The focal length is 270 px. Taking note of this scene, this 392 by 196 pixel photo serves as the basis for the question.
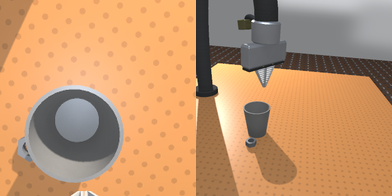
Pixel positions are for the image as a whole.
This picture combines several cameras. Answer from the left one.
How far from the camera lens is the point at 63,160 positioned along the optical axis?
23.1 centimetres

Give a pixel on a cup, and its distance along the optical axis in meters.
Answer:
[74, 133], 0.284 meters

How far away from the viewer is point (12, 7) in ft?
0.913

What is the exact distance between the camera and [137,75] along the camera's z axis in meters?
0.288

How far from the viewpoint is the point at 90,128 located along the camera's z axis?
0.934 feet

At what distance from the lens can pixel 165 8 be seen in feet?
0.940

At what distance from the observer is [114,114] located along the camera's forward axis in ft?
0.677

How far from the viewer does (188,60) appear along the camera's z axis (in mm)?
290
